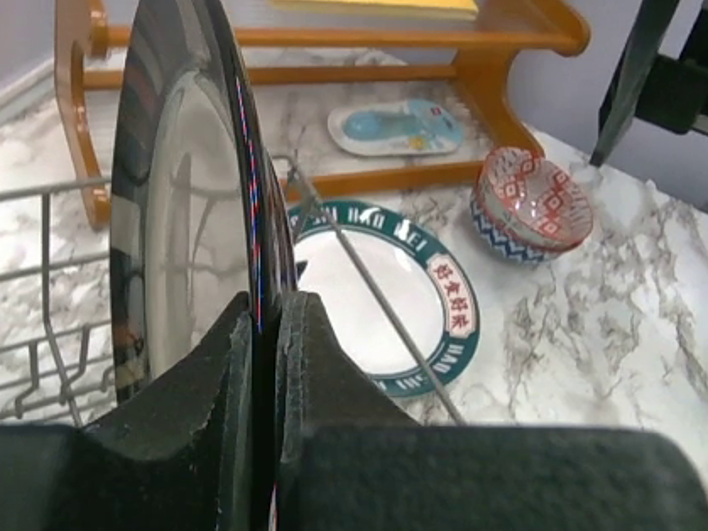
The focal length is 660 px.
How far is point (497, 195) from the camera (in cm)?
60.6
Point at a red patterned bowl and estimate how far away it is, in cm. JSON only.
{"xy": [524, 191], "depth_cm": 67.0}
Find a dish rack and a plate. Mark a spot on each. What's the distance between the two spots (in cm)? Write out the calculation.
Dish rack: at (48, 403), depth ≈ 42.1 cm
Plate: at (414, 271), depth ≈ 60.3 cm
Difference across the image ≈ 27.3 cm
Depth difference = 60.3 - 42.1 = 18.2 cm
Straight-line distance = √(difference across the image² + depth difference²) = √(27.3² + 18.2²) = 32.8 cm
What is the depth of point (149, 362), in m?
0.241
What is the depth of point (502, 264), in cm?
65.3
